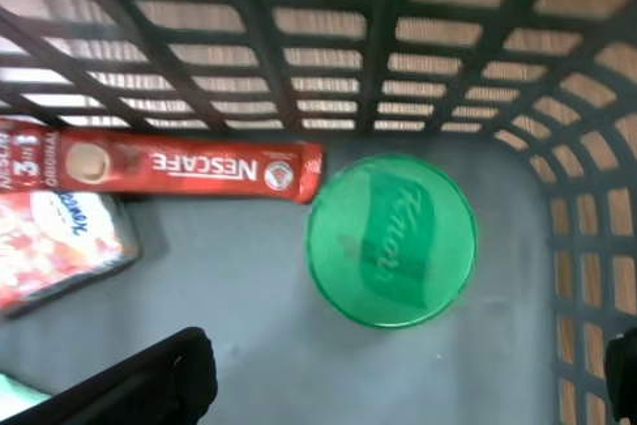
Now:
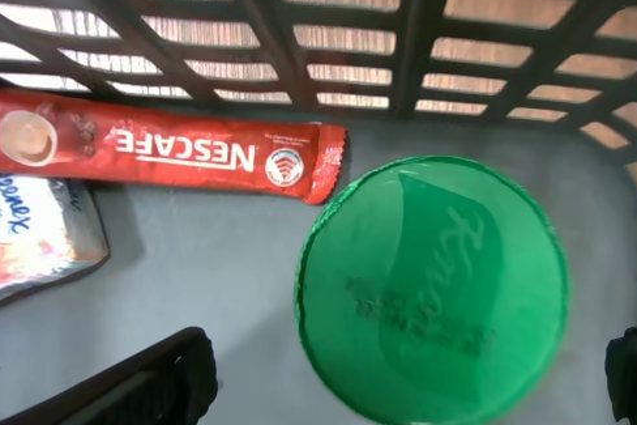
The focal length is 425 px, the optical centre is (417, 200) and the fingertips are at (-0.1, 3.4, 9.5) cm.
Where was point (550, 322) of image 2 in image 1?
[468, 257]
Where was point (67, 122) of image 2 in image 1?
[116, 150]
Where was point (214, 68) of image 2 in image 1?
[230, 106]
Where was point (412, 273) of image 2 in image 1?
[378, 229]
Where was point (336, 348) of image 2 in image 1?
[333, 279]
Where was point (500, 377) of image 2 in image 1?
[438, 292]
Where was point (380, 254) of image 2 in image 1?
[357, 219]
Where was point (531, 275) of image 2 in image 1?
[453, 226]
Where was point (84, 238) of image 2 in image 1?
[127, 238]
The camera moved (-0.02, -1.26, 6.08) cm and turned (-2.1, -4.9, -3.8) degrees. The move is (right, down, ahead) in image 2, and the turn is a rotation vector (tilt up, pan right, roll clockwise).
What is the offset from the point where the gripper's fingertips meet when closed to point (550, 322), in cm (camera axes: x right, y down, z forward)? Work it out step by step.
Same point in image 1: (468, 257)
Lens distortion: small
Corrected for the turn = (468, 257) rotated by (2.1, 4.9, 3.8) degrees = (502, 246)
Parallax in y = 246 - 322 = -76 px
Pixels from centre = 246 - 200 = 46 px
Depth = (focal length × move down - pixels from centre × move ahead) / parallax = (425 × (-1.26) - 46 × 6.08) / (-76) = (-535.5 - 279.68) / (-76) = -815.18 / (-76) = 10.7 cm
Right of the camera = (x - centre x) × depth / focal length = (550 - 417) × 10.7 / 425 = 3.3 cm
Down from the camera = (y - centre y) × depth / focal length = (322 - 200) × 10.7 / 425 = 3.1 cm
Offset = (right, down, depth) - fingertips = (3.3, 3.1, 10.7) - (-0.1, 3.4, 9.5) = (3.4, -0.3, 1.2) cm
Between the fingers? maybe
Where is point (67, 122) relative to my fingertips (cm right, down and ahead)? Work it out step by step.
Same point in image 1: (116, 150)
Lens distortion: small
Corrected for the turn = (116, 150) rotated by (2.1, 4.9, 3.8) degrees = (170, 119)
Parallax in x = 170 - 67 = 103 px
Pixels from centre = 170 - 417 = -247 px
Depth = (focal length × move right - pixels from centre × move ahead) / parallax = (425 × (-0.02) - (-247) × 6.08) / 103 = (-8.5 - (-1501.76)) / 103 = 1493.26 / 103 = 14.5 cm
Right of the camera ≈ -12.1 cm
Down from the camera ≈ -2.7 cm
Offset = (right, down, depth) - fingertips = (-12.1, -2.7, 14.5) - (-0.1, 3.4, 9.5) = (-12.0, -6.1, 5.0) cm
Between the fingers? no
